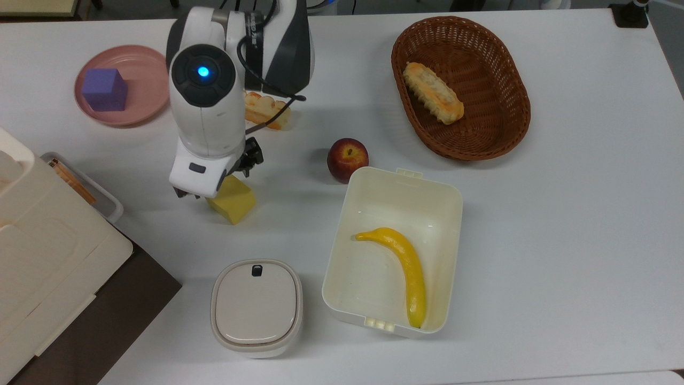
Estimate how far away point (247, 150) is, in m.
0.769
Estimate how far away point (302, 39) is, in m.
0.601
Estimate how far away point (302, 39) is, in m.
0.601
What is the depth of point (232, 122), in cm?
57.2
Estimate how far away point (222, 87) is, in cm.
52.7
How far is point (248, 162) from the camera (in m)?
0.816
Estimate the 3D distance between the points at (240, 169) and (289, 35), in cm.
27.1
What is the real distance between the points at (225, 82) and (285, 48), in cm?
10.4
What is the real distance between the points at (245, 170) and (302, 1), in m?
0.324
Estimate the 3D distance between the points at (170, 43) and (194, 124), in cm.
11.8
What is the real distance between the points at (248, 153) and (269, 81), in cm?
19.7
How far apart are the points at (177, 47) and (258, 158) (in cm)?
25.9
